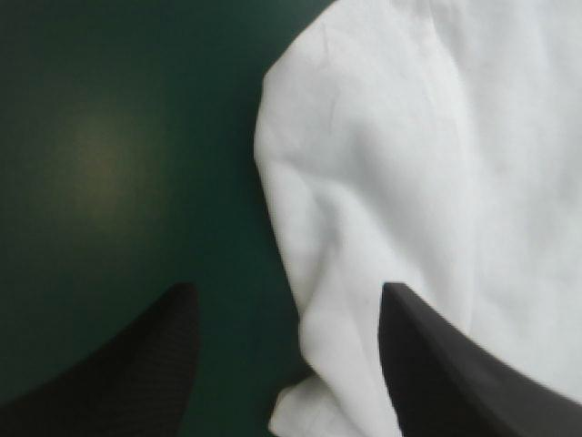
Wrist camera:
Which is closer to where the photo was taken from, the surface at (x=247, y=391) or the surface at (x=516, y=124)?
surface at (x=516, y=124)
How far is the surface at (x=259, y=384) from where the picture was taken (cm)?
21.8
So how far is the surface at (x=341, y=185) from the surface at (x=259, y=384) (cm)?
10.5
Using depth, how far is the surface at (x=247, y=391) from the surface at (x=516, y=124) (cm)?
17.0
How far does the camera sit from the surface at (x=26, y=137) (cm)?
19.5
